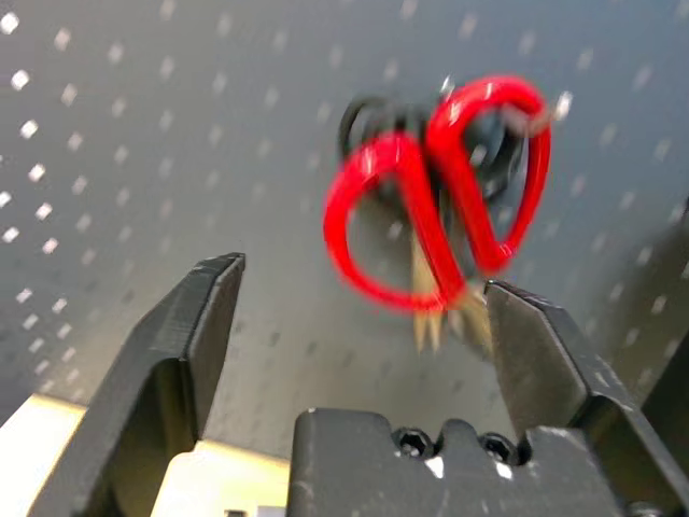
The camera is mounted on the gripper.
How far back from the lens is the surface at (578, 372)? No need to be exact.
8 cm
How far back from the lens is the surface at (351, 93)? No need to be exact.
18 cm
How far back from the lens is the surface at (23, 260)? No need to be exact.
27 cm
How far back from the lens is the surface at (659, 489)? No need to be exact.
6 cm
How far back from the lens is the surface at (320, 381)? No need to be exact.
29 cm
